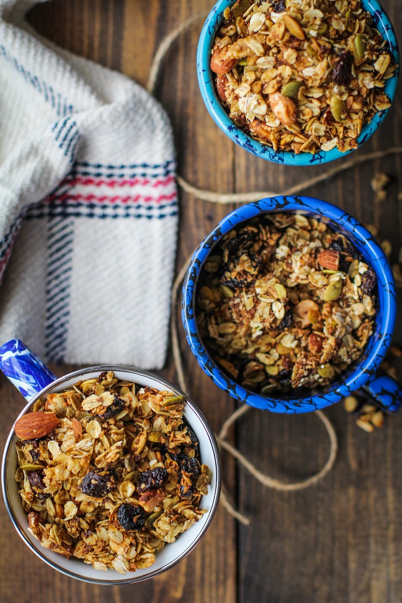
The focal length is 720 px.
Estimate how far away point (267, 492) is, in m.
0.432
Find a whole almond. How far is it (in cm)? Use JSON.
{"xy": [36, 425], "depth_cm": 34.0}
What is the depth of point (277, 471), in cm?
43.5
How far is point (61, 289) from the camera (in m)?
0.430
